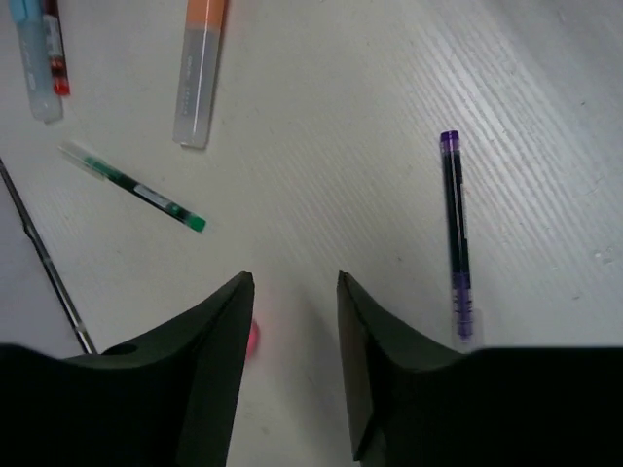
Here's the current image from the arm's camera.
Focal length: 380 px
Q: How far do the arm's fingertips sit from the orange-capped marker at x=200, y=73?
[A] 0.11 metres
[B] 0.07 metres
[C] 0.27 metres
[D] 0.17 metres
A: [D]
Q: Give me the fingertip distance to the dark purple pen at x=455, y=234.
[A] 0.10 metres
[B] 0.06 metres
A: [A]
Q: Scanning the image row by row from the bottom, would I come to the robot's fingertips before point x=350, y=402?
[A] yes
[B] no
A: [B]
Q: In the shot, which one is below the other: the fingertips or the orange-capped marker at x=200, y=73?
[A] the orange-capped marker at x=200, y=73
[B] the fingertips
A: [B]
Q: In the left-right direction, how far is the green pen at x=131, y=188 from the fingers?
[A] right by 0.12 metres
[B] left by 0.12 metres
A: [B]
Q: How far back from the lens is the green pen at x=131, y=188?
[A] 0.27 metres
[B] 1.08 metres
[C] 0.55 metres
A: [A]
